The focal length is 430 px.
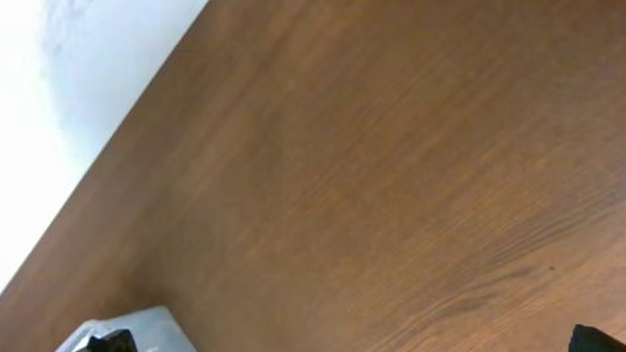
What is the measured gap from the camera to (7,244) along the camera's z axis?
0.623 m

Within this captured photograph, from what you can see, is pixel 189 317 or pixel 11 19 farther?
pixel 189 317

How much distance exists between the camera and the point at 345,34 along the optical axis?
1.355 ft

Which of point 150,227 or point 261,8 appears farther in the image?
point 150,227

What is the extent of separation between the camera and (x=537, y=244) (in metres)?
0.334

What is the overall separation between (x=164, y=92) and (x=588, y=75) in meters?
0.441

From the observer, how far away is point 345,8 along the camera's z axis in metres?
0.413

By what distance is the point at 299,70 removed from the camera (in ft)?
1.434

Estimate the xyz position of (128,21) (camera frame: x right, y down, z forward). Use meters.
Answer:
(-0.186, -0.156, 0.454)

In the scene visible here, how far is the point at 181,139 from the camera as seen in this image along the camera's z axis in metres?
0.514

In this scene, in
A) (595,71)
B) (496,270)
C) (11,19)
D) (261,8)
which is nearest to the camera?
(595,71)

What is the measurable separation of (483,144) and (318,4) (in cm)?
21.0

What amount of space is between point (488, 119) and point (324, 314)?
0.244m

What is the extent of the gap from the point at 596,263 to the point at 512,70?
16.7cm

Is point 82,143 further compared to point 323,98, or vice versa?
point 82,143

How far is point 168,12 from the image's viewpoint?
1.557 feet

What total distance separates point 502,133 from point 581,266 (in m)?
0.123

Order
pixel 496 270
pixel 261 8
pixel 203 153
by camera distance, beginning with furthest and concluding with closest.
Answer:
pixel 203 153, pixel 261 8, pixel 496 270

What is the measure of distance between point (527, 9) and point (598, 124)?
0.108 m

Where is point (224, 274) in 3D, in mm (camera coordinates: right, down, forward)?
(-99, 112, 487)

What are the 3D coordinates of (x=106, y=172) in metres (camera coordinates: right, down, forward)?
(-0.269, -0.004, 0.577)

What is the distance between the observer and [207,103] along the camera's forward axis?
494 millimetres

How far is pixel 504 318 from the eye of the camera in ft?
1.137
